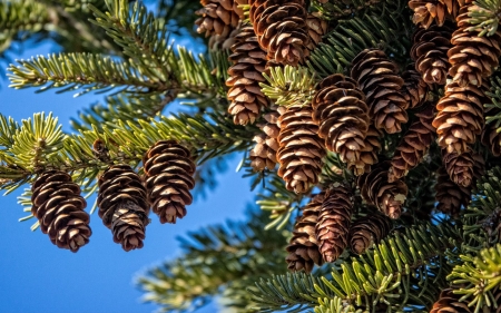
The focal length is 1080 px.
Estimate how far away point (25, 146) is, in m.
0.542
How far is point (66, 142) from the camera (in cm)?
56.0
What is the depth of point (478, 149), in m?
0.543
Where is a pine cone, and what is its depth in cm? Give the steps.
Location: (246, 78)
Edge pixels: (245, 124), (247, 27)
Apparent size = √((247 - 245)² + (124 - 27)²) = 97 px
Actual size ≈ 5.0 cm
Depth = focal length × actual size / apparent size = 1080 × 5.0 / 97 = 55.7 cm
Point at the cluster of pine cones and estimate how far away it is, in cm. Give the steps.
Location: (116, 197)
Edge pixels: (38, 218), (192, 176)
Apparent size = √((192 - 38)² + (218 - 176)²) = 160 px
Actual size ≈ 7.9 cm
Depth = focal length × actual size / apparent size = 1080 × 7.9 / 160 = 53.3 cm
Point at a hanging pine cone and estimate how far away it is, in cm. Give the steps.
Location: (342, 117)
Edge pixels: (333, 75), (357, 173)
Apparent size = √((357 - 333)² + (173 - 75)²) = 101 px
Actual size ≈ 4.8 cm
Depth = focal length × actual size / apparent size = 1080 × 4.8 / 101 = 51.3 cm
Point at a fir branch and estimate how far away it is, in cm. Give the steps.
Location: (372, 275)
Edge pixels: (256, 302), (459, 240)
Apparent size = √((459 - 256)² + (302 - 240)²) = 212 px
Actual size ≈ 10.4 cm
Depth = focal length × actual size / apparent size = 1080 × 10.4 / 212 = 53.0 cm
